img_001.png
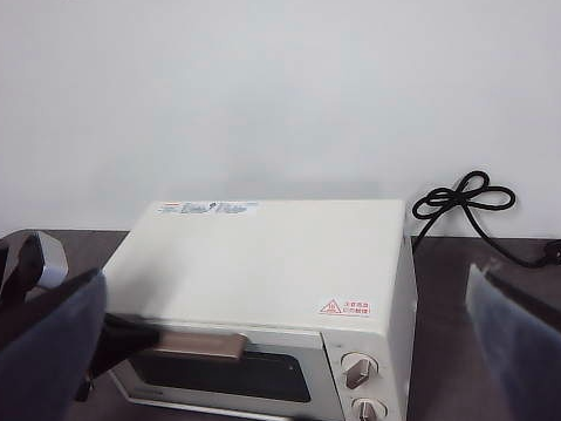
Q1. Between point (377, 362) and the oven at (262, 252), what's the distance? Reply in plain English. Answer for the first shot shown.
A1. Around 17.8 centimetres, point to point.

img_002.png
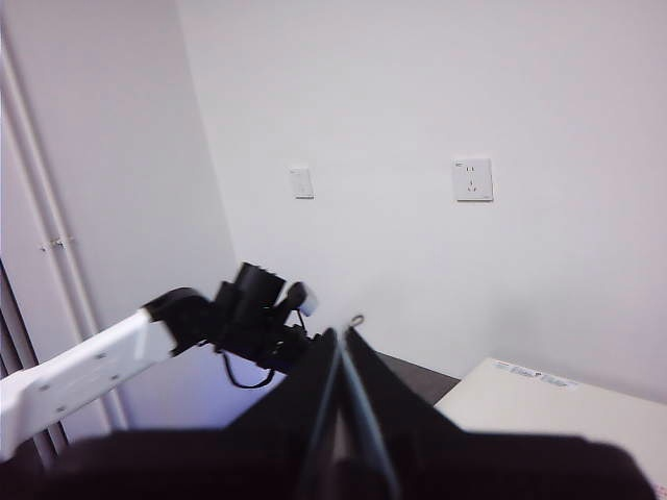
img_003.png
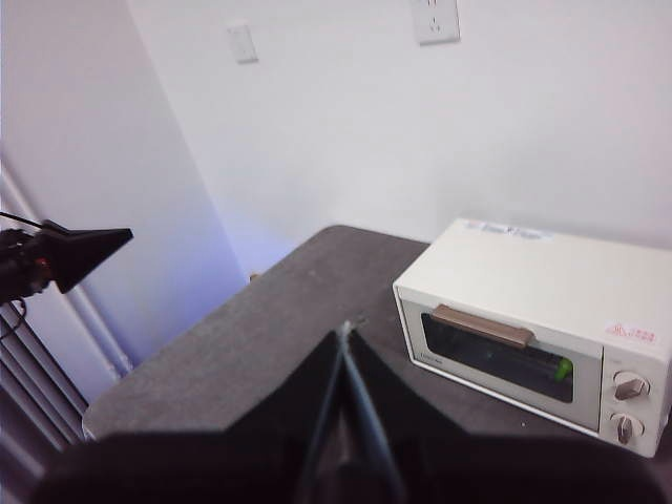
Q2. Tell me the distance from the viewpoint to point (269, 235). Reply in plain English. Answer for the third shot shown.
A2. Roughly 154.6 centimetres.

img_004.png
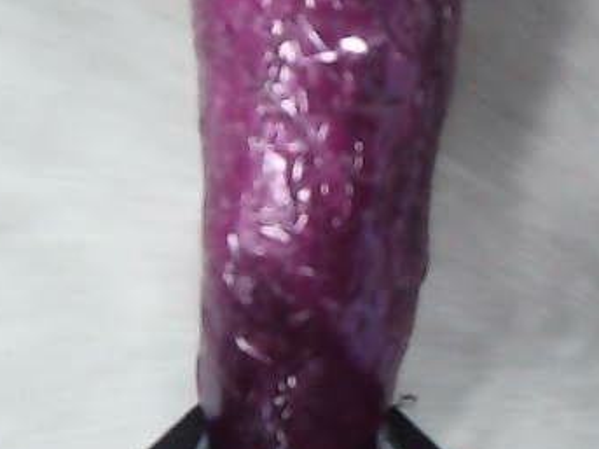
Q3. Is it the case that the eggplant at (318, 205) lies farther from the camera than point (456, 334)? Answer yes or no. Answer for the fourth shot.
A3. No.

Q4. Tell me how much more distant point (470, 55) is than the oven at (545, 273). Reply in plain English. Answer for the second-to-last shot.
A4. Just about 15.9 centimetres.

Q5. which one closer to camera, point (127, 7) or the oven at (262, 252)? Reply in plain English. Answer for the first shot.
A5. The oven at (262, 252) is closest.

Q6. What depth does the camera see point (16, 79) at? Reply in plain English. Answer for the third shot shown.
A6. 120.5 centimetres, roughly.

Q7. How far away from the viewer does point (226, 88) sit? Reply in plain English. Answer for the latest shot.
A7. The depth is 9.7 centimetres.

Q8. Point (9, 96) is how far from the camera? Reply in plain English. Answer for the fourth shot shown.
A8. The depth is 16.9 centimetres.

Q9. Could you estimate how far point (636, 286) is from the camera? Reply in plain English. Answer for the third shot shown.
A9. Looks like 59.4 centimetres.

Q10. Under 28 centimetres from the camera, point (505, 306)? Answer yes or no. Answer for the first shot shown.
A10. Yes.

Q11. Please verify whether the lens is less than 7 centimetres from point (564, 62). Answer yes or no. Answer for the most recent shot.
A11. No.

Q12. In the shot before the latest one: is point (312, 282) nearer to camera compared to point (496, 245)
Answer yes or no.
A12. No.

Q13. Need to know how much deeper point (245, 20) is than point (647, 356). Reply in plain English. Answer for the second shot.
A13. It's 43.0 centimetres deeper.

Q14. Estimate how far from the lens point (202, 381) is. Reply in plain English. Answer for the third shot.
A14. Somewhere near 90.7 centimetres.

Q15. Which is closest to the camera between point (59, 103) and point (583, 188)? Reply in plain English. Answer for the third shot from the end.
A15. Point (583, 188) is closer to the camera.

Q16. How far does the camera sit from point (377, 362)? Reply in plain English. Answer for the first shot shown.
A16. About 51.7 centimetres.

